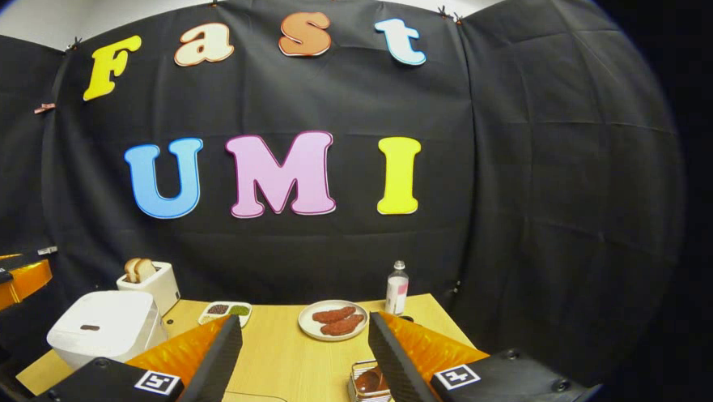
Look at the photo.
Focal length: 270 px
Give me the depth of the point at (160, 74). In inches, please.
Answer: 24.6 inches
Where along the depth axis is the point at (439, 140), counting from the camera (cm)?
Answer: 99.8 centimetres
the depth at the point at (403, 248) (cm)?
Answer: 98.6 centimetres
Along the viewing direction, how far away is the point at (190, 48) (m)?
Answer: 0.664 metres
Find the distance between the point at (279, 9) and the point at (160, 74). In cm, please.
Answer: 59.6 centimetres
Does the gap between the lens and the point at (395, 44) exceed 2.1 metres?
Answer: nope
